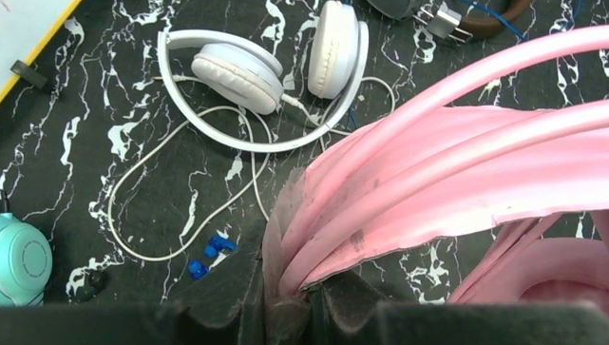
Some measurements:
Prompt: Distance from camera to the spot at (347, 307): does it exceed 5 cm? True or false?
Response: True

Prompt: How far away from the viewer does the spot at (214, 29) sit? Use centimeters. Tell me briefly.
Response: 45.5 cm from the camera.

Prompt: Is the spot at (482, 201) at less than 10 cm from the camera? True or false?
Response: True

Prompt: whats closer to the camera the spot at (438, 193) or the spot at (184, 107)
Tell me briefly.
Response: Going with the spot at (438, 193).

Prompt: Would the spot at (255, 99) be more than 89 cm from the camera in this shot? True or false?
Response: False

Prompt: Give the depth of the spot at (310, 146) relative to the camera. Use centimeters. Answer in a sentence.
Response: The depth is 43.5 cm.

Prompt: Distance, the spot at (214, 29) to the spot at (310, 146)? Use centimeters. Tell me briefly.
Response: Somewhere around 16.9 cm.

